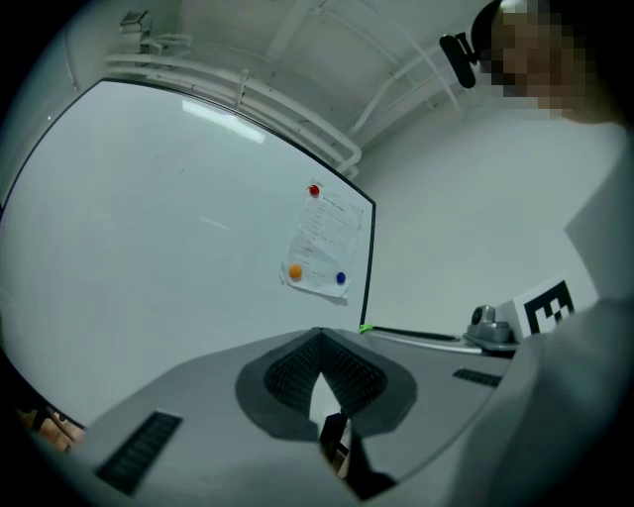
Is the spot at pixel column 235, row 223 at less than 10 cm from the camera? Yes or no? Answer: no
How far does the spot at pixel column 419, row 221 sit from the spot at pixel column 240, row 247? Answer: 123.8 cm
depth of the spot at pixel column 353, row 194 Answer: 48.4 cm
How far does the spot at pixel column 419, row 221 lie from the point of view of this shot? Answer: 102.6 cm
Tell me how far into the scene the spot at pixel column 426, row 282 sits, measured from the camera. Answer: 86.5 cm
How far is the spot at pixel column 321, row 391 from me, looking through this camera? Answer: 30.4 cm
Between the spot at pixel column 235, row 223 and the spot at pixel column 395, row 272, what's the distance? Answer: 113.5 cm
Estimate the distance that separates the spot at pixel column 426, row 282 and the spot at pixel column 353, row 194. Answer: 82.0 cm
